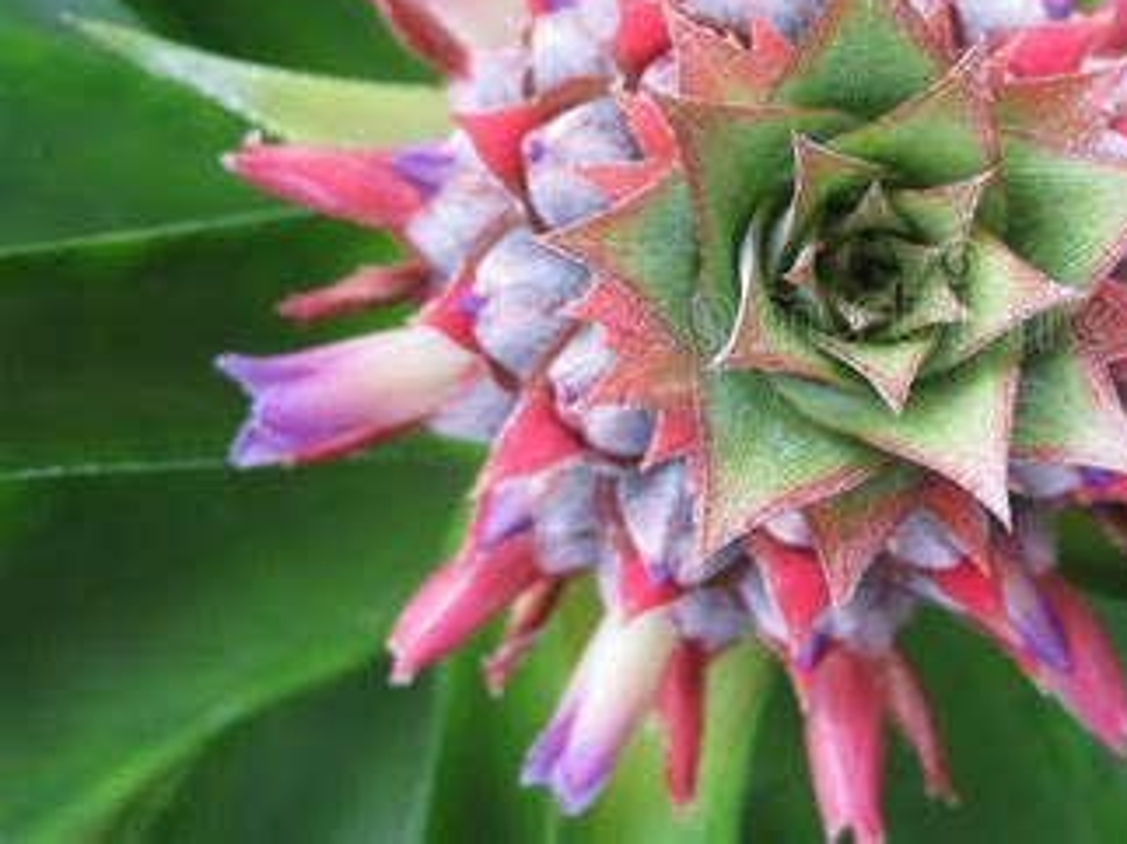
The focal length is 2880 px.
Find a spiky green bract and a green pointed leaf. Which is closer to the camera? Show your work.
Spiky green bract: at (880, 274), depth ≈ 17.3 cm
Green pointed leaf: at (288, 92), depth ≈ 22.2 cm
Depths: 17.3 < 22.2
Closer to the camera: spiky green bract
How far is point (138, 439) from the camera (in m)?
0.225
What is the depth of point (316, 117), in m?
0.224
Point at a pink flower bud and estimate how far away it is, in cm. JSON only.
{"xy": [344, 393], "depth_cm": 20.8}
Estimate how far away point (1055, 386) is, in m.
0.169
